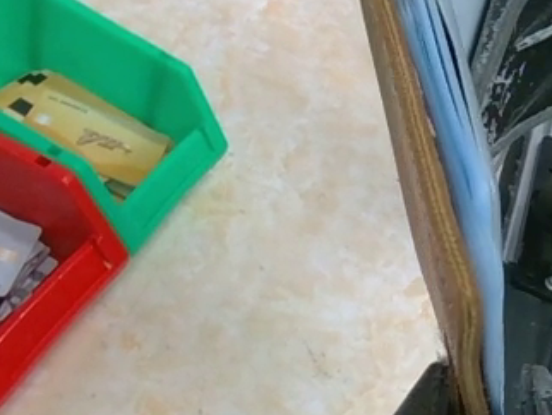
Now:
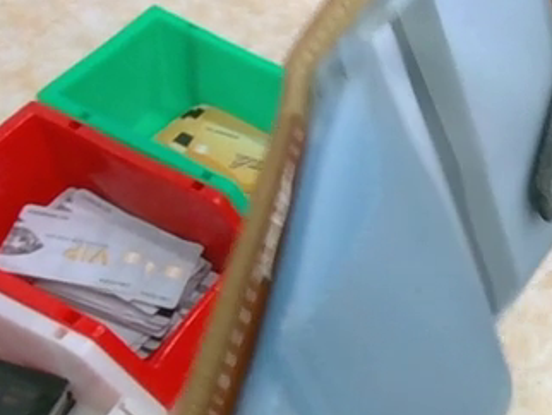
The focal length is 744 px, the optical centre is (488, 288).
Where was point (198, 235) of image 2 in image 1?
[37, 216]
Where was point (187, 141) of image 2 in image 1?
[26, 109]
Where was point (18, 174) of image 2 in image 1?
out of view
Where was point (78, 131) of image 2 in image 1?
out of view
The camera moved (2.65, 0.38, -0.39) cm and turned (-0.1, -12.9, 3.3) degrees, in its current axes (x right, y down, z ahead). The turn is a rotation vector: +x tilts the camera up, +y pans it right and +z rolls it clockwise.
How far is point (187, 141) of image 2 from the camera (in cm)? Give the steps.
Same point in image 1: (26, 109)
Lens distortion: too large to triangulate
Depth by eye ≈ 55.6 cm
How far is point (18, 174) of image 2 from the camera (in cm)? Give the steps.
Same point in image 1: out of view, so can't triangulate
Depth by eye ≈ 46.5 cm
